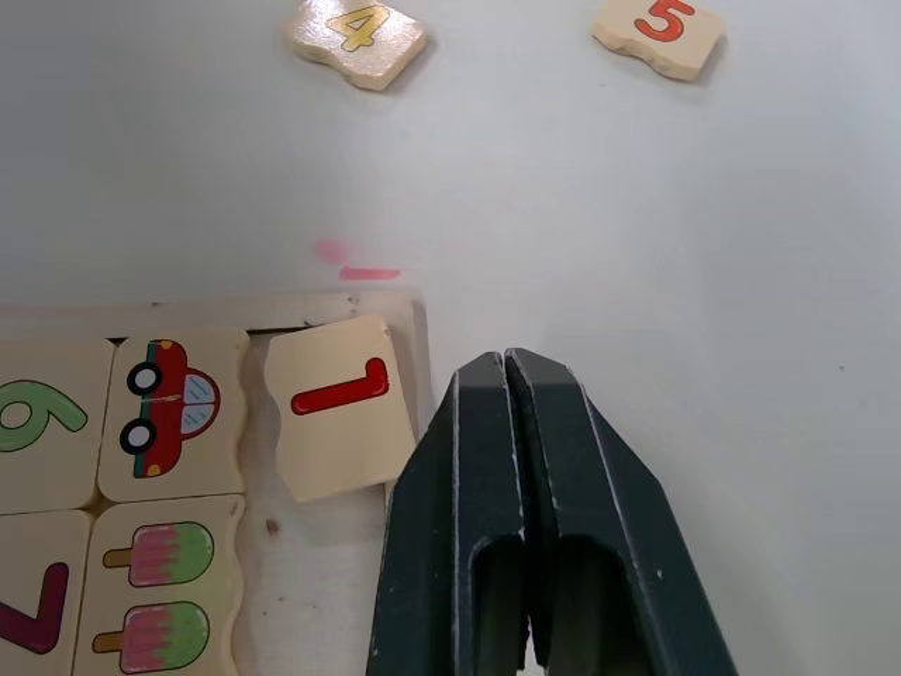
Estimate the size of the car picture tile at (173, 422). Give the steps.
True span ≈ 3.4 cm
Edges: (172, 496), (175, 335)
Span in pixels = sqrt((175 - 172)^2 + (496 - 335)^2) = 161 px
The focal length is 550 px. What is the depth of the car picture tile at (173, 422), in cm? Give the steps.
Depth = focal length * true span / span in pixels = 550 * 3.4 / 161 = 11.6 cm
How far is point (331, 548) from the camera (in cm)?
10.9
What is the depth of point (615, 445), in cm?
7.1
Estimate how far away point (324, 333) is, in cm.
12.5
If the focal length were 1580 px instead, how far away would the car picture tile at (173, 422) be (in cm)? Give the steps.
Depth = focal length * true span / span in pixels = 1580 * 3.4 / 161 = 33.4 cm
